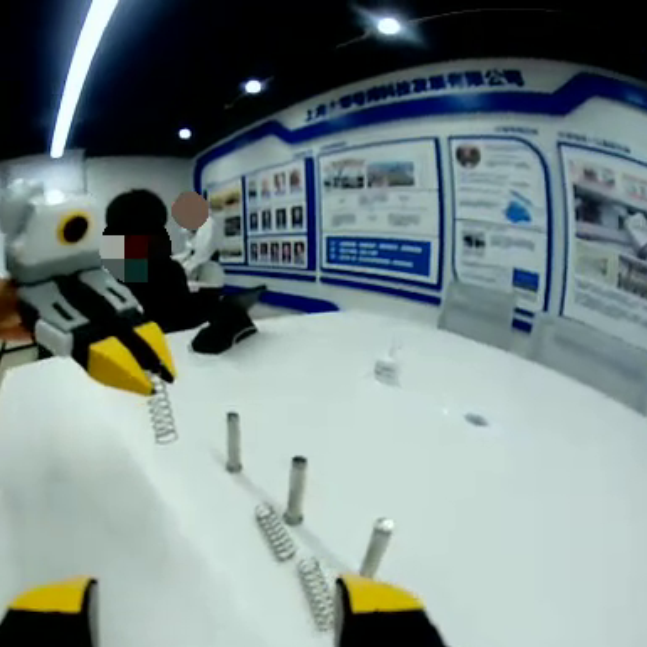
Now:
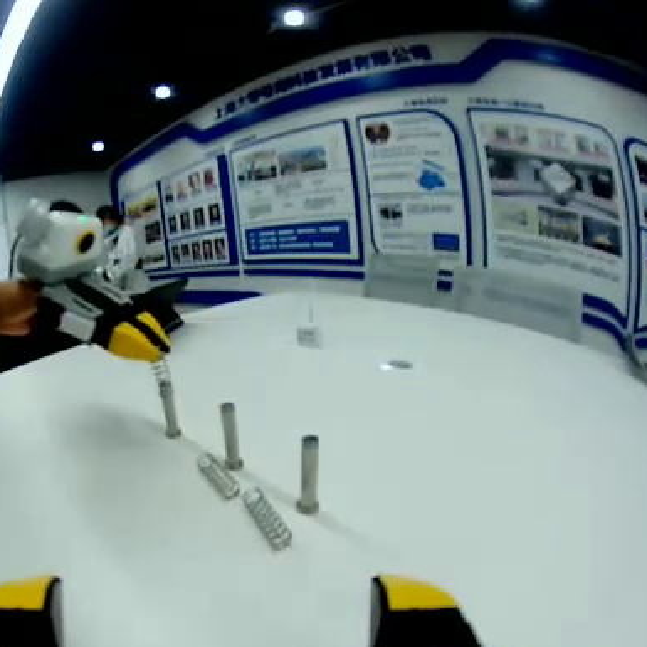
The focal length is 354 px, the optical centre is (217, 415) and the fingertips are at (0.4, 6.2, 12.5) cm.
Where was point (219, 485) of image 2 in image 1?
[273, 539]
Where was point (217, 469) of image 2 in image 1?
[274, 521]
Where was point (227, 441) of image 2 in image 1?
[291, 493]
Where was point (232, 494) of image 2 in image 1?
[287, 556]
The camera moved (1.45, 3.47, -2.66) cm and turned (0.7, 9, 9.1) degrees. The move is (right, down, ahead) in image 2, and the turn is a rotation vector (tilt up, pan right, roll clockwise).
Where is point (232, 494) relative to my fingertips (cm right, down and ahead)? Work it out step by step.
Same point in image 1: (287, 556)
Lens distortion: too large to triangulate
Estimated depth ≈ 26.3 cm
Right of the camera = (x - centre x) × depth / focal length = (232 - 217) × 26.3 / 354 = 1.1 cm
Down from the camera = (y - centre y) × depth / focal length = (494 - 415) × 26.3 / 354 = 5.9 cm
Offset = (right, down, depth) - fingertips = (1.1, 5.9, 26.3) - (0.4, 6.2, 12.5) = (0.7, -0.3, 13.8) cm
Between the fingers? no
